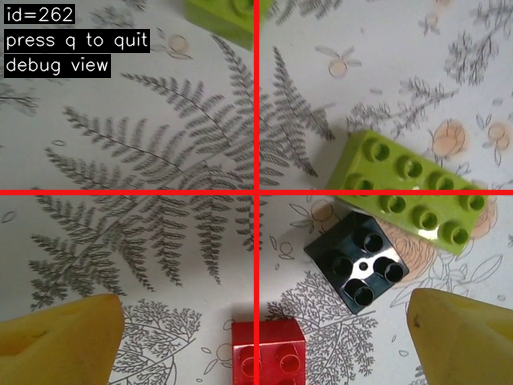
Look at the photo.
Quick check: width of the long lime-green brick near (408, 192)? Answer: roughly 3.1 centimetres
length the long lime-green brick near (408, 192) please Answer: roughly 6.5 centimetres
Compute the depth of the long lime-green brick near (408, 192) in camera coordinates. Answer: roughly 13.3 centimetres
